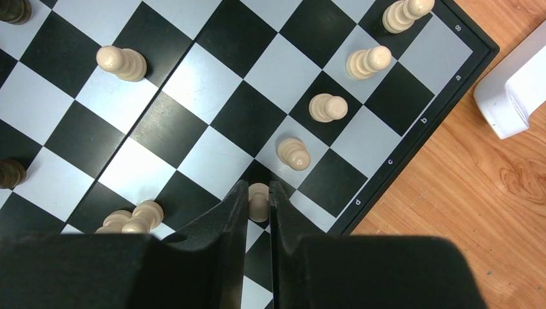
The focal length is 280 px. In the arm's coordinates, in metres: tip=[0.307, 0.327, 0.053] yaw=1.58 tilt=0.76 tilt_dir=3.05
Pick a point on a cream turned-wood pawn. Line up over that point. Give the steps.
Cream turned-wood pawn: at (259, 200)
Going straight down, the gripper lands at: (258, 183)
Error right in the picture ~ -0.001 m
Error up in the picture ~ -0.003 m
Picture right, in the arm's axes = (cos(yaw), sin(yaw)) = (cos(1.58), sin(1.58)) = (-0.009, 1.000)
Picture up, in the arm's axes = (-sin(yaw), cos(yaw)) = (-1.000, -0.009)
Move = error right * picture right + error up * picture up = -0.001 * (-0.009, 1.000) + (-0.003) * (-1.000, -0.009) = (0.003, -0.001) m
Goal = tip + move = (0.307, 0.327) + (0.003, -0.001) = (0.310, 0.326) m
Distance to move = sqrt(0.003**2 + (-0.001)**2) = 0.003 m
Lined up before the move (within 0.02 m)? 0.003 < 0.02, so yes
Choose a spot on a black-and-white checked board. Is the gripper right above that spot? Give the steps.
Black-and-white checked board: at (212, 77)
Going straight down, the gripper lands at: (258, 183)
Error right in the picture ~ -0.024 m
Error up in the picture ~ 0.059 m
Picture right, in the arm's axes = (cos(yaw), sin(yaw)) = (cos(1.58), sin(1.58)) = (-0.009, 1.000)
Picture up, in the arm's axes = (-sin(yaw), cos(yaw)) = (-1.000, -0.009)
Move = error right * picture right + error up * picture up = -0.024 * (-0.009, 1.000) + 0.059 * (-1.000, -0.009) = (-0.059, -0.025) m
Goal = tip + move = (0.307, 0.327) + (-0.059, -0.025) = (0.248, 0.302) m
Distance to move = sqrt((-0.059)**2 + (-0.025)**2) = 0.064 m
Lined up (within 0.02 m)? 0.064 >= 0.02, so no
